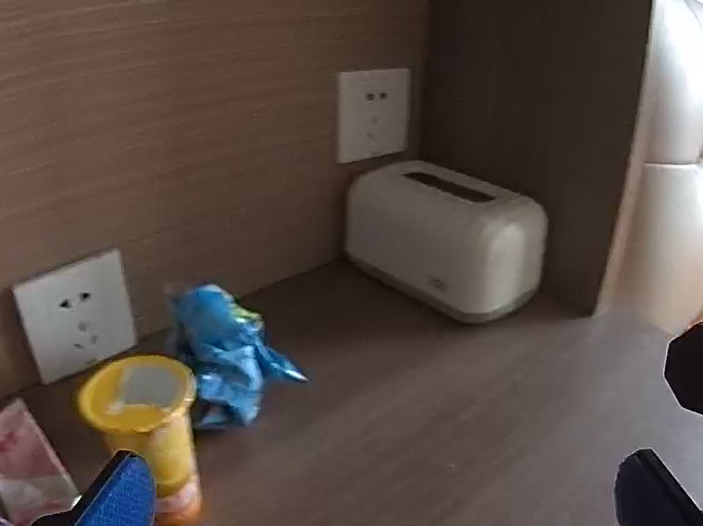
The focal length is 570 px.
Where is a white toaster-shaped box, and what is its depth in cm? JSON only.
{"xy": [452, 239], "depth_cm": 44.4}
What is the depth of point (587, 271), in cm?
48.3
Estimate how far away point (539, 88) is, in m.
0.452
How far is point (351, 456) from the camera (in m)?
0.342
